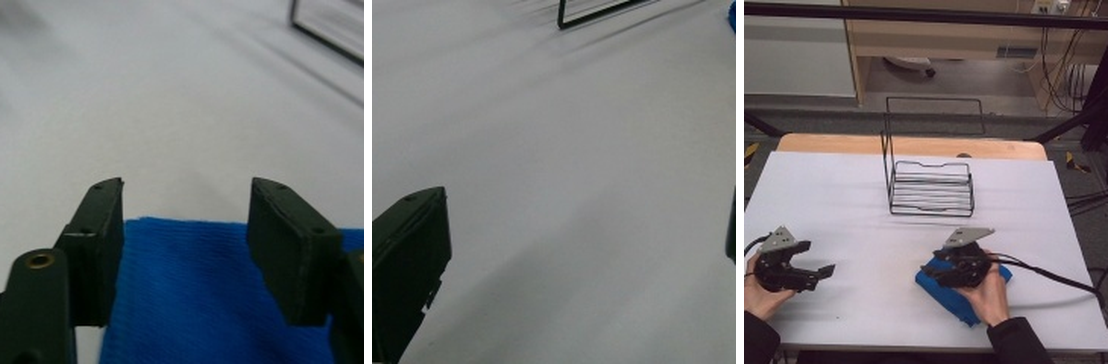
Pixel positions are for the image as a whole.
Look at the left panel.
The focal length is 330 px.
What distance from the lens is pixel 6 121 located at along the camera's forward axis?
0.674 ft

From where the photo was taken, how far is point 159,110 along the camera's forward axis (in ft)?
0.661

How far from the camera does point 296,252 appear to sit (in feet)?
0.247

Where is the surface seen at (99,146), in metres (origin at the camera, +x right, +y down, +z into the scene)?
(-0.049, -0.021, 0.190)

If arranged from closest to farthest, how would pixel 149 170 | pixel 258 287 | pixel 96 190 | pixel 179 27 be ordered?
pixel 96 190 < pixel 258 287 < pixel 149 170 < pixel 179 27

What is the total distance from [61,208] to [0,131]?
7.6 cm

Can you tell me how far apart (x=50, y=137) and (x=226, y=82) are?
0.114 m

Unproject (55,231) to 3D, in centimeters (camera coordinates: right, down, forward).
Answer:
(-6.5, 2.5, 16.4)

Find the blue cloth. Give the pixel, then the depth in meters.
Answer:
(193, 304), 0.138 meters

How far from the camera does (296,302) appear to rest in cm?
7.6

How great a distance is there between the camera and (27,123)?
20.4cm

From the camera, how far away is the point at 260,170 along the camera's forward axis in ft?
0.572

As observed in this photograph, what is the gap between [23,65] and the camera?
0.234 meters

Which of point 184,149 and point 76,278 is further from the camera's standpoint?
point 184,149

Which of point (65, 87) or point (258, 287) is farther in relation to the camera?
point (65, 87)

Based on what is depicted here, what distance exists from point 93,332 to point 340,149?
0.149 meters

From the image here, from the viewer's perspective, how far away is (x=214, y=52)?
22.5cm

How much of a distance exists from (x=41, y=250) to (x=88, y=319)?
0.019 m
